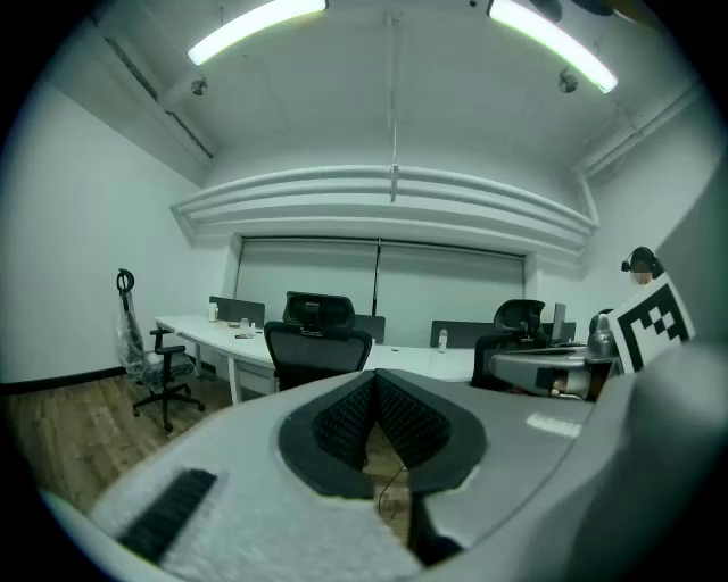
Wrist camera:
Q1. Given 3 meters, is the point at (276, 208) nearer the camera than that? Answer yes or no.
A1. yes

Q2. Can you tell how far the point at (350, 277) is from the camera?
A2. Depth: 1.69 meters.

Q3. Pick the farther one: the point at (209, 243) or the point at (237, 338).
A3. The point at (209, 243), by depth.

